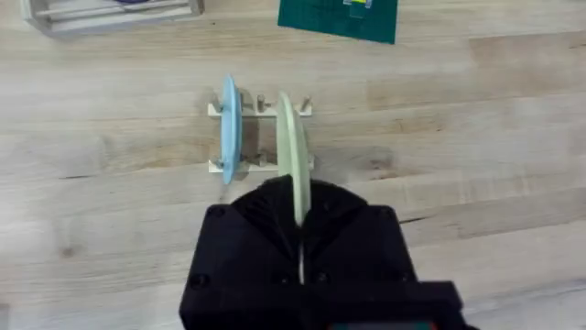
Where in the image do you see the small wooden dish rack, and how far from the camera (in inches)? x=261, y=110, 15.8 inches
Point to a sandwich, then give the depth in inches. not in frame
Give a pixel on the paler blue plate, and its distance along the optical axis in inches. x=231, y=128, 12.1 inches
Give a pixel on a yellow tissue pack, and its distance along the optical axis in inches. not in frame
